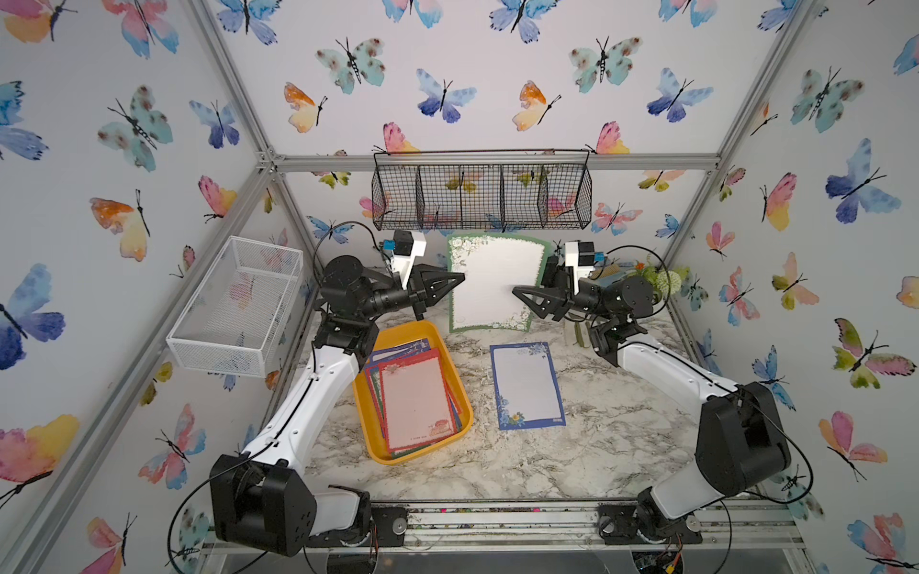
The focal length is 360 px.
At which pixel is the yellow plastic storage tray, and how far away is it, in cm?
(423, 331), 99.3 cm
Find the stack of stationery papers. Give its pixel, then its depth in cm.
(409, 376), 97.3 cm
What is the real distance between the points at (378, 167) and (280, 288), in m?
0.42
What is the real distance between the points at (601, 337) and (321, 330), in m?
0.48
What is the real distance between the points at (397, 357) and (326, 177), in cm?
53.8
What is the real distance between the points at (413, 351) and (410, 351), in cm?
0.7
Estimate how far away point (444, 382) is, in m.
0.95
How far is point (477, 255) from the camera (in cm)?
60.2
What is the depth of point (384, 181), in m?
0.97
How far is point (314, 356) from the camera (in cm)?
51.6
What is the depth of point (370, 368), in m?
0.98
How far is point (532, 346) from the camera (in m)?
1.04
